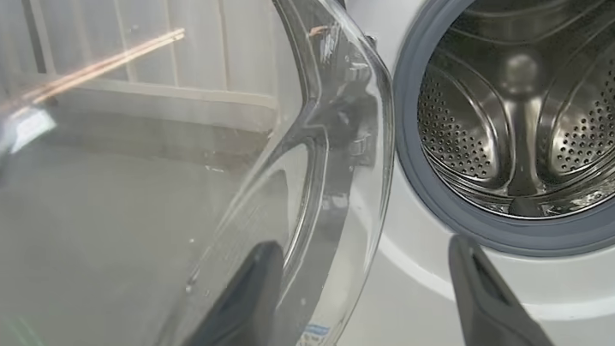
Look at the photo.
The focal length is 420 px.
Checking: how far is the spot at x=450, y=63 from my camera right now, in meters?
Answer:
0.665 meters
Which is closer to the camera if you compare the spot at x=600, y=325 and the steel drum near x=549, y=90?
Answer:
The spot at x=600, y=325
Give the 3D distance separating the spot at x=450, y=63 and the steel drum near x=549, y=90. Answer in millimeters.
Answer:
170 millimeters
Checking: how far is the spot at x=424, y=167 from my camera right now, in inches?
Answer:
17.8 inches
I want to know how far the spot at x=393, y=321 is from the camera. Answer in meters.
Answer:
0.531 meters
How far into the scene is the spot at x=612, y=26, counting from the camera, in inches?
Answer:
22.5 inches
